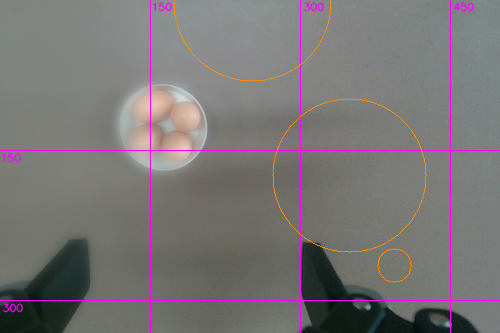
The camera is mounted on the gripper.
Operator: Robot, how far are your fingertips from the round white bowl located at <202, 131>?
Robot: approx. 339 mm
